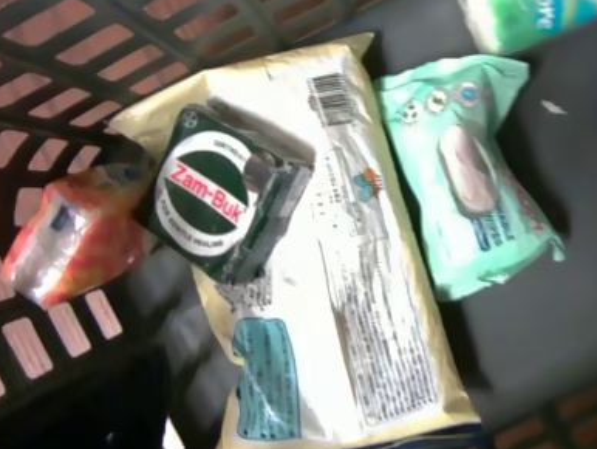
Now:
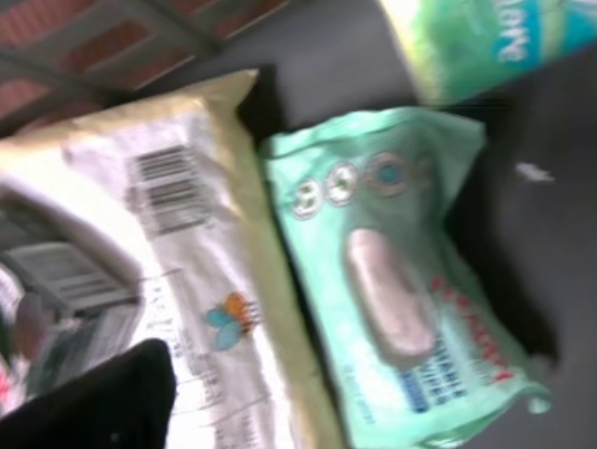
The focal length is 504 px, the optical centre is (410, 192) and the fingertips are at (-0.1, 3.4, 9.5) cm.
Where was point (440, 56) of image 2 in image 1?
[500, 23]
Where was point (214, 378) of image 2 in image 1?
[358, 218]
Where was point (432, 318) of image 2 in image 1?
[494, 186]
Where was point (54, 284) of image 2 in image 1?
[270, 148]
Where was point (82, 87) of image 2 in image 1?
[273, 35]
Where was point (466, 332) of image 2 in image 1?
[515, 196]
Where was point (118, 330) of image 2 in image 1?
[302, 183]
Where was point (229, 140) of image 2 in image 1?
[362, 74]
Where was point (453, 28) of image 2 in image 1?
[509, 6]
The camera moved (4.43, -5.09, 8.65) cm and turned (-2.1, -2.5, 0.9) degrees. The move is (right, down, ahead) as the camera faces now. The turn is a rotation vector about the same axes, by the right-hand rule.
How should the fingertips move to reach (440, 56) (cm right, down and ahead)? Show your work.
Match in image 1: (500, 23)
Lens distortion: small
Corrected for the turn = (500, 23) rotated by (2.1, 2.5, -0.9) degrees = (521, -1)
Disparity in x = 521 − 440 = 81 px
Pixels from centre = 521 − 410 = 111 px
Depth = (focal length × move right − pixels from centre × move ahead) ÷ disparity = (504 × 4.43 − 111 × 8.65) ÷ 81 = (2232.72 − 960.15) ÷ 81 = 1272.57 ÷ 81 = 15.7 cm
Right of the camera = (x − centre x) × depth ÷ focal length = (440 − 410) × 15.7 ÷ 504 = 0.9 cm
Down from the camera = (y − centre y) × depth ÷ focal length = (56 − 192) × 15.7 ÷ 504 = -4.2 cm
Offset = (right, down, depth) − fingertips = (0.9, -4.2, 15.7) − (-0.1, 3.4, 9.5) = (1.0, -7.6, 6.2) cm
Would closing now pinch that exact spot? no
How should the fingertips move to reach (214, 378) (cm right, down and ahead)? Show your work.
Match in image 1: (358, 218)
Lens distortion: small
Corrected for the turn = (358, 218) rotated by (2.1, 2.5, -0.9) degrees = (380, 200)
Disparity in y = 200 − 378 = -178 px
Pixels from centre = 200 − 192 = 8 px
Depth = (focal length × move down − pixels from centre × move ahead) ÷ disparity = (504 × (-5.09) − 8 × 8.65) ÷ (-178) = (-2565.36 − 69.2) ÷ (-178) = -2634.56 ÷ (-178) = 14.8 cm
Right of the camera = (x − centre x) × depth ÷ focal length = (214 − 410) × 14.8 ÷ 504 = -5.8 cm
Down from the camera = (y − centre y) × depth ÷ focal length = (378 − 192) × 14.8 ÷ 504 = 5.5 cm
Offset = (right, down, depth) − fingertips = (-5.8, 5.5, 14.8) − (-0.1, 3.4, 9.5) = (-5.7, 2.1, 5.3) cm
Would closing now pinch that exact spot? no
